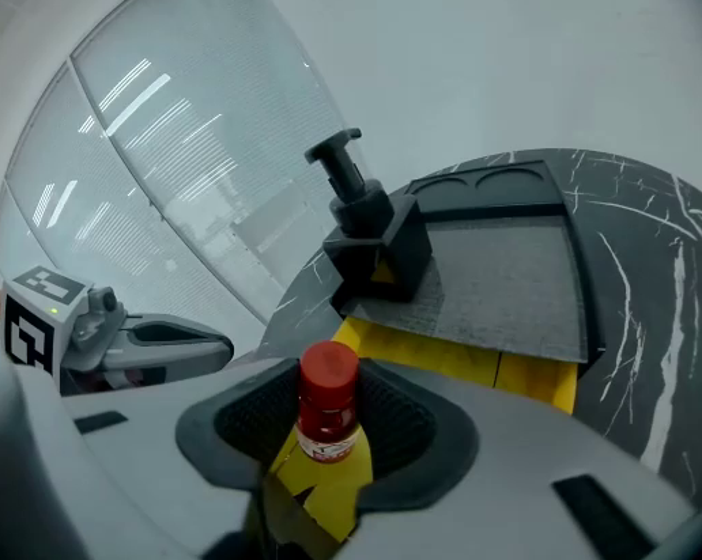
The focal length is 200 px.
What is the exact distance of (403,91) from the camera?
0.612 m

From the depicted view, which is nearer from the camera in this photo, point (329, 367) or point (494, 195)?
point (329, 367)

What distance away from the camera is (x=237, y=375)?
0.262 feet

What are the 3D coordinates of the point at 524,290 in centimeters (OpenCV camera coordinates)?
(12.5, 1.0, 12.7)

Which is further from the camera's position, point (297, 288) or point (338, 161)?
point (297, 288)

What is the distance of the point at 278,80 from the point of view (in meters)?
0.685

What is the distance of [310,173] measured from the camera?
992 mm

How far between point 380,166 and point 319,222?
0.482m

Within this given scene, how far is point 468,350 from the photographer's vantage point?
173 millimetres

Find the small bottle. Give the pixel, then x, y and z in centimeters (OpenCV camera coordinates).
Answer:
[329, 392], at (-1.0, 5.8, 10.0)

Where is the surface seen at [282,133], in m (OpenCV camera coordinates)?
(-0.337, -0.730, 0.841)

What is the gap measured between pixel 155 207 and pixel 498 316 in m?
1.433

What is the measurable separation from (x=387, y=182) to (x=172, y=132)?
1.188m

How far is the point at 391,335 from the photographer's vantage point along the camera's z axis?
216 millimetres

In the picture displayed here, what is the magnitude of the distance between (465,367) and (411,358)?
0.168 ft

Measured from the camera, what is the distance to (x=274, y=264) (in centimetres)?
70.9

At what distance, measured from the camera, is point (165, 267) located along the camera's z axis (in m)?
1.003

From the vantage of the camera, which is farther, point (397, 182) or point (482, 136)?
point (397, 182)
